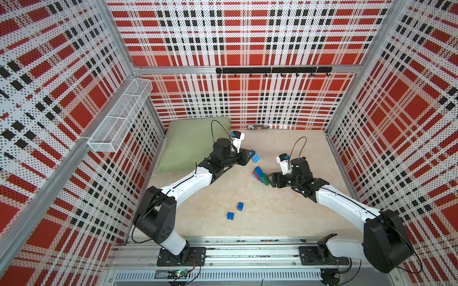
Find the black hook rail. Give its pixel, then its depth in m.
(219, 70), 0.895 m
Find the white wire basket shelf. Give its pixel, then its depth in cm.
(109, 133), 70.6 cm
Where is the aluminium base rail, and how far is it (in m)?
(227, 261), 0.741 m
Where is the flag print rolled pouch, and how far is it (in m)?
(251, 126), 1.232 m
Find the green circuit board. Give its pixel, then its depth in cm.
(172, 273), 73.1 cm
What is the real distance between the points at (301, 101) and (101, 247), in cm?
125.2
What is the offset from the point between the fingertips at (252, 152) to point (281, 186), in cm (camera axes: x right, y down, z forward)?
12.2, 14.4, -6.4
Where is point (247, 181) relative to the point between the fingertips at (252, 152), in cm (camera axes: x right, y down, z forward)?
-1.6, 16.6, 16.2
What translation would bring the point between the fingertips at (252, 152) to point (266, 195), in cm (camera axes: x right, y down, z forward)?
8.1, 23.2, 10.4
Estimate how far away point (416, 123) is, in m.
0.66
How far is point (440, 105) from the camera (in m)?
0.58
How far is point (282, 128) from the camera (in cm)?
127.6
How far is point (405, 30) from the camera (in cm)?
70.1
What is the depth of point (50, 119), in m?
0.53
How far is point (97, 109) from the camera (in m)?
0.70
